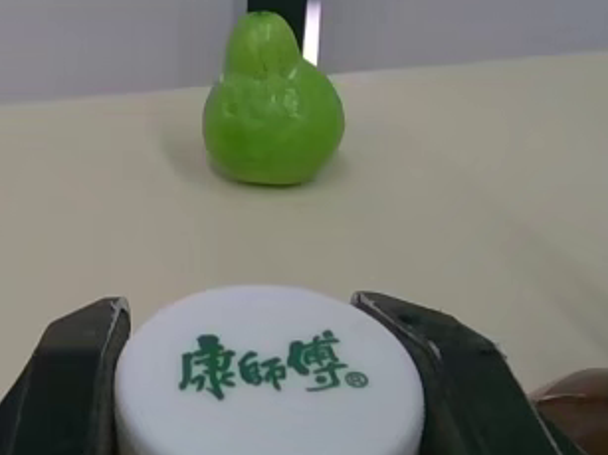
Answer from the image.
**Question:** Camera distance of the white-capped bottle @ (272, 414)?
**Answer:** The depth is 7.2 cm.

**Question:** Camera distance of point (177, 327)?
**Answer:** The depth is 8.2 cm.

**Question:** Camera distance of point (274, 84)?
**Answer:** The depth is 39.4 cm.

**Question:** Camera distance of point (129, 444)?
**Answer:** The depth is 7.1 cm.

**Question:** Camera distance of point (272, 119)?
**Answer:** The depth is 39.2 cm.

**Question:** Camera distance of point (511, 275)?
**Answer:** The depth is 35.5 cm.

